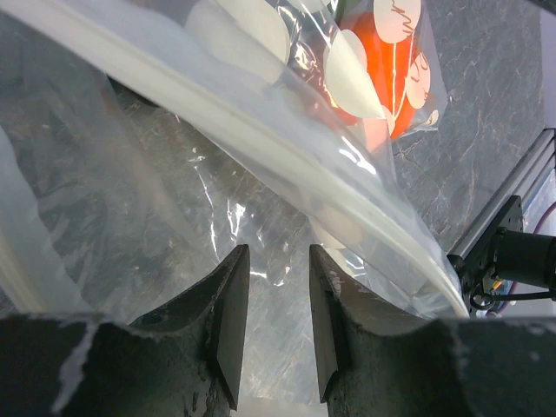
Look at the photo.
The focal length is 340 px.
Going straight from the metal rail at x=507, y=196 to the point at x=208, y=225 covers 45 centimetres.
Of the point at x=92, y=116 and the metal rail at x=507, y=196, the more distant from the viewpoint is the metal rail at x=507, y=196.
From the viewpoint of this photo, the point at x=219, y=304 is 9 centimetres away.
The point at x=60, y=254 sits 14 centimetres from the camera.
Given the point at x=539, y=131 and the point at x=88, y=194, the farther one from the lens is the point at x=539, y=131.
Checking the point at x=208, y=225 against the point at x=494, y=100, the farther from the camera turns out to be the point at x=494, y=100.
